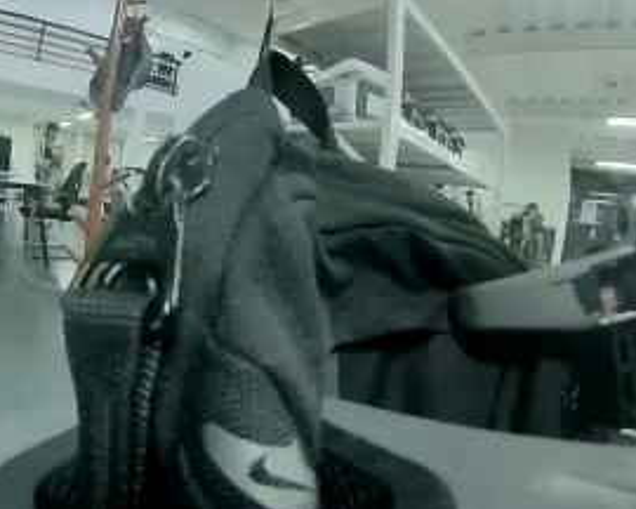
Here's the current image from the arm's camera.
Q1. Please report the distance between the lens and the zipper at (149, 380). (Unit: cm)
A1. It's roughly 6.3 cm from the lens.

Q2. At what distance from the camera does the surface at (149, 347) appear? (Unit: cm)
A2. About 6.4 cm from the camera.

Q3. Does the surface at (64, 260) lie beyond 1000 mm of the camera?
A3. yes

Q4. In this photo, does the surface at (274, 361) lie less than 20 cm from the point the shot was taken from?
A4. yes

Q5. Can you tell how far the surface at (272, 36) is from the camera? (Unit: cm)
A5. It's about 136.0 cm away.

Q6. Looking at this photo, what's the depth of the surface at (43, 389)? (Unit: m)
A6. I'd estimate 1.159 m.

